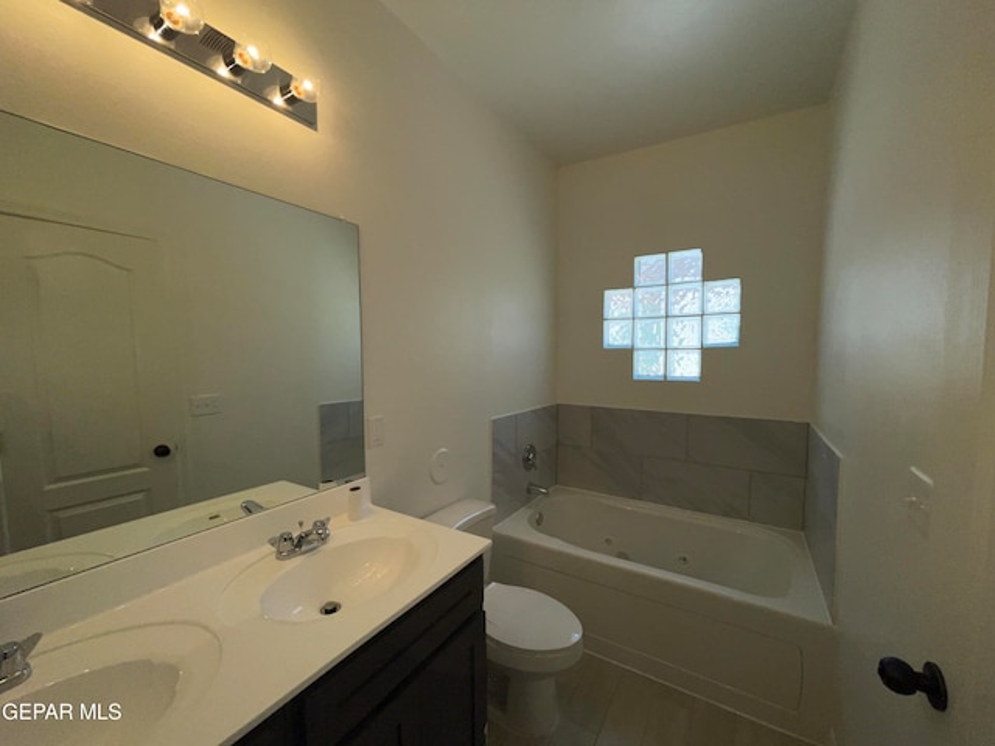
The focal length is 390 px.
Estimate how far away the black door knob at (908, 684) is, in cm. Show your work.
Endpoints: (877, 664), (948, 693)
Real size ≈ 12.5 cm
Apparent size = √((948 − 877)² + (693 − 664)²) = 77 px
Depth = focal length × real size / apparent size = 390 × 12.5 / 77 = 63.3 cm
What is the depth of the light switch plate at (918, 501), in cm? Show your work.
Endpoints: (911, 465), (927, 537)
Real size ≈ 14.9 cm
Apparent size = √((927 − 911)² + (537 − 465)²) = 74 px
Depth = focal length × real size / apparent size = 390 × 14.9 / 74 = 78.5 cm
